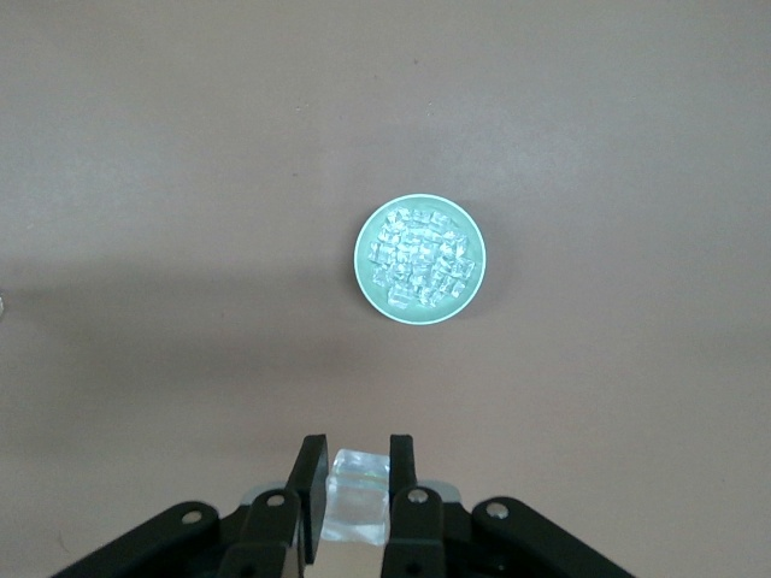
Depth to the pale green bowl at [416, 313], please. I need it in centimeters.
about 50.7 centimeters
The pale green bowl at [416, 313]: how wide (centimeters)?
about 13.6 centimeters
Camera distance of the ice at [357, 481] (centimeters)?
about 16.3 centimeters
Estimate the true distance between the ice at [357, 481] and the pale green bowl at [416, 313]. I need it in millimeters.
about 349 millimeters
